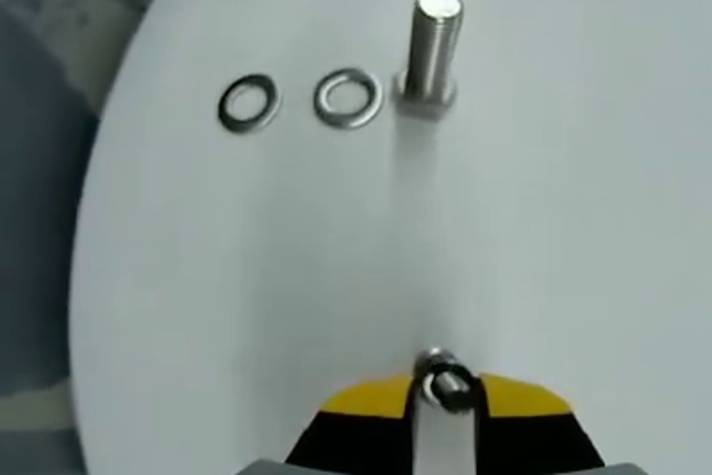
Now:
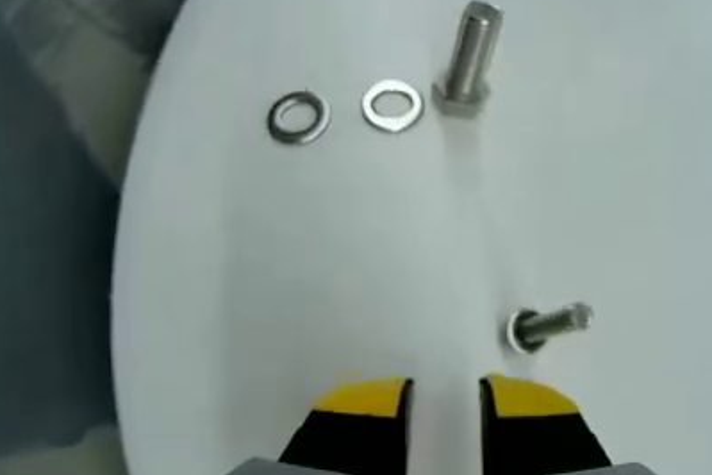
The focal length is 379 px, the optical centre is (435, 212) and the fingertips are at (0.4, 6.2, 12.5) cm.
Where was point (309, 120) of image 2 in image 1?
[259, 107]
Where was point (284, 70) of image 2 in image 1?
[247, 50]
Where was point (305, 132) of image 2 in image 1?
[254, 120]
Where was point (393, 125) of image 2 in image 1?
[347, 119]
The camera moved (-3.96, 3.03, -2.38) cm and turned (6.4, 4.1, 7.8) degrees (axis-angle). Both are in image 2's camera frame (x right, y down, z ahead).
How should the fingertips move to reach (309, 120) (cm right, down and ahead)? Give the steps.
Match in image 1: (259, 107)
Lens distortion: too large to triangulate
Depth by eye ≈ 19.9 cm
Right of the camera ≈ -7.0 cm
Down from the camera ≈ -5.1 cm
From the fingertips = (right, down, depth) - fingertips = (-7.0, -5.1, 19.9) - (0.4, 6.2, 12.5) = (-7.4, -11.3, 7.4) cm
Would closing now pinch that exact spot? no
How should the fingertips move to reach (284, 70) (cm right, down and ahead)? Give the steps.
Match in image 1: (247, 50)
Lens distortion: too large to triangulate
Depth by eye ≈ 21.2 cm
Right of the camera ≈ -9.4 cm
Down from the camera ≈ -8.8 cm
From the fingertips = (right, down, depth) - fingertips = (-9.4, -8.8, 21.2) - (0.4, 6.2, 12.5) = (-9.8, -15.0, 8.7) cm
Would closing now pinch that exact spot? no
